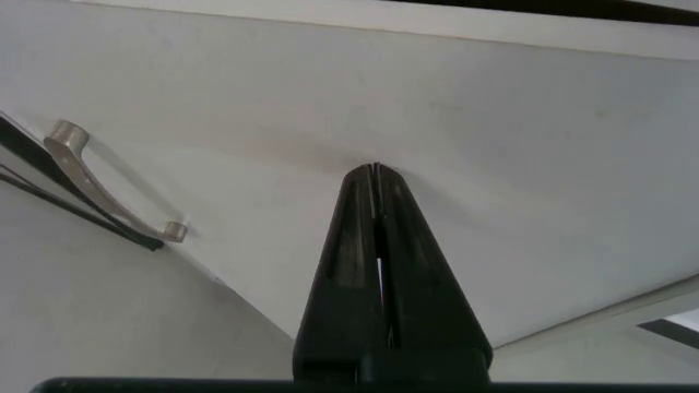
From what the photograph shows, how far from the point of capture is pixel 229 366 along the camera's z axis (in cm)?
78.1

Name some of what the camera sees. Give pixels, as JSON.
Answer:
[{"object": "handle", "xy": [96, 190]}]
